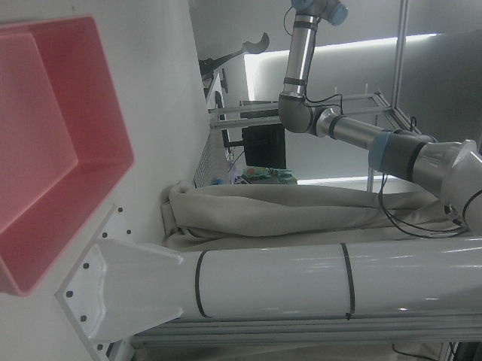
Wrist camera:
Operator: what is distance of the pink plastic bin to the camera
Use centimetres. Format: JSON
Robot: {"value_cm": 57.7}
